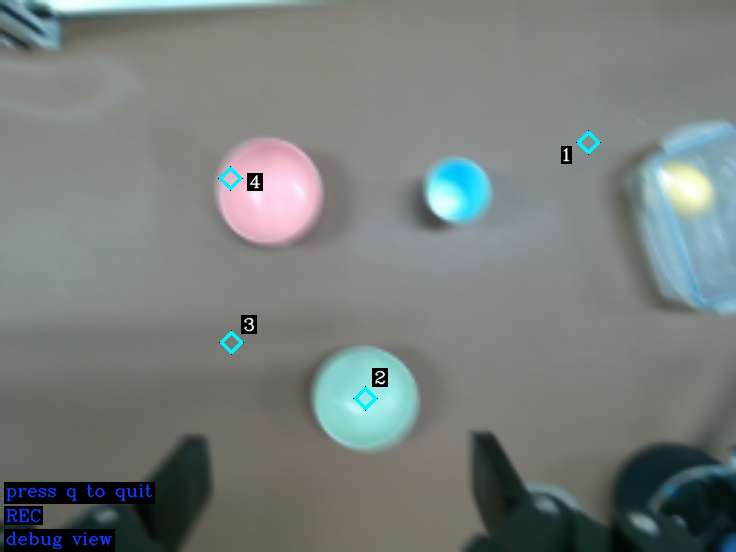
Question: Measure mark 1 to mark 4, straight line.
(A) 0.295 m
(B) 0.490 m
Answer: B

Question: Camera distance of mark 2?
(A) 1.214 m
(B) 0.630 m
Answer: B

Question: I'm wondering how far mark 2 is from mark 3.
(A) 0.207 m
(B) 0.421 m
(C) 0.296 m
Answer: A

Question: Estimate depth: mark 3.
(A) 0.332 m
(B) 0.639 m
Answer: B

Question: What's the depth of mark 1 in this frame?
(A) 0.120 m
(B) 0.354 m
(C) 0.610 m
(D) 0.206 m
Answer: C

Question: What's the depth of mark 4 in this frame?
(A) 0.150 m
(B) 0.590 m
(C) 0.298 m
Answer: B

